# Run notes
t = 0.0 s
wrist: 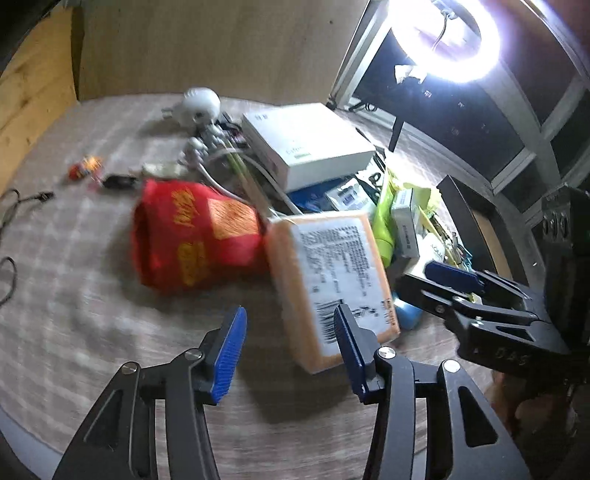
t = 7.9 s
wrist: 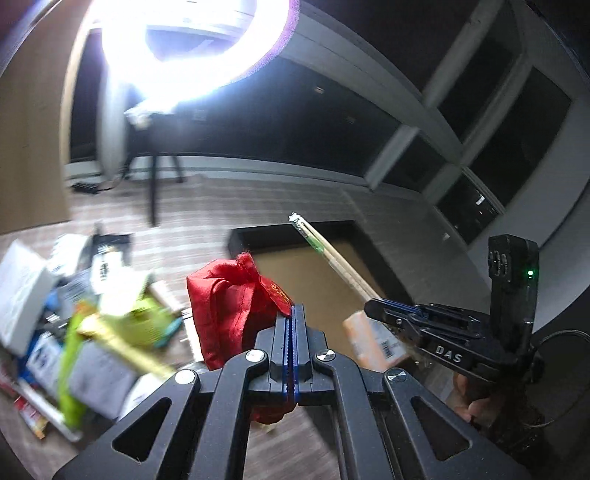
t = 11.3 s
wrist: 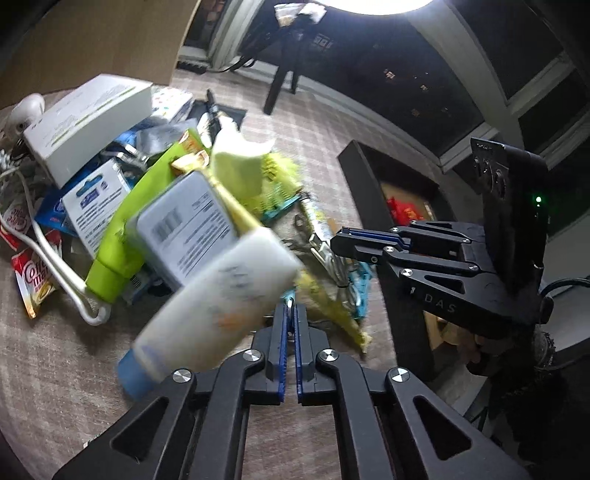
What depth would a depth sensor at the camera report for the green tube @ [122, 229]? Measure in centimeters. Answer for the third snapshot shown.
12.2 centimetres
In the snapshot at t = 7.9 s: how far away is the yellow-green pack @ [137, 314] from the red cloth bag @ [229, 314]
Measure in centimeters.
16.5 centimetres
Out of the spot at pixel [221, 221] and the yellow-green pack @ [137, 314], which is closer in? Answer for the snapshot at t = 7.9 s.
the yellow-green pack @ [137, 314]
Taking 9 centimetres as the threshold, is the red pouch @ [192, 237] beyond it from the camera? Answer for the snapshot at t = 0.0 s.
yes
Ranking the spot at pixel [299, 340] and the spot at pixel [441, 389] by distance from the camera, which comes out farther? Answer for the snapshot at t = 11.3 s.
the spot at pixel [441, 389]
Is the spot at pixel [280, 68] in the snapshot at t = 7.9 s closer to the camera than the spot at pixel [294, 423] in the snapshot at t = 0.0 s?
no
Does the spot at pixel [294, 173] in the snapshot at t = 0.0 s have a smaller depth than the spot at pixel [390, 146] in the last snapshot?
yes
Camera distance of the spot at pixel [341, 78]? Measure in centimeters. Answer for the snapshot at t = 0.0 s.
37.0 centimetres
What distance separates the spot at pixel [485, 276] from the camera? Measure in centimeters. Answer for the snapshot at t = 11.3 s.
10.3 centimetres
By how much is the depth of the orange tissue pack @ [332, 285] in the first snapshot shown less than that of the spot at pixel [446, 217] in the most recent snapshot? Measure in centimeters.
30.3 centimetres
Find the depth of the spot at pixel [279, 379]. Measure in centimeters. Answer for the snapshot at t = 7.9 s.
6.9 centimetres
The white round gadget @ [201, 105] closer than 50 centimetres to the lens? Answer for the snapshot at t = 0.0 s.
yes
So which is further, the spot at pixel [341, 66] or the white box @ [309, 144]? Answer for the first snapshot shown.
the spot at pixel [341, 66]
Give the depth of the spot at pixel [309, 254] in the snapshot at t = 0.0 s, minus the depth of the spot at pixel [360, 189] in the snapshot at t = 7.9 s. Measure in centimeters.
-66.5 centimetres
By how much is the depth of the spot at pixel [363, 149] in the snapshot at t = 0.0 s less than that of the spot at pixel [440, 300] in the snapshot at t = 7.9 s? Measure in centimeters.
35.4 centimetres
